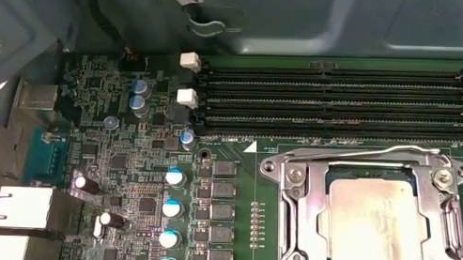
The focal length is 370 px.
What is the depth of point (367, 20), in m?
0.174
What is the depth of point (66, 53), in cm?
20.4
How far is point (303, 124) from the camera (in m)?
0.188
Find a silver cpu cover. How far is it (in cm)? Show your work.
Pixel: (372, 243)
Opposite edges: (278, 236), (462, 229)
Apparent span = √((462 - 278)² + (236 - 229)²) = 184 px
True span ≈ 8.3 cm
Depth = focal length · true span / apparent span = 370 · 8.3 / 184 = 16.7 cm
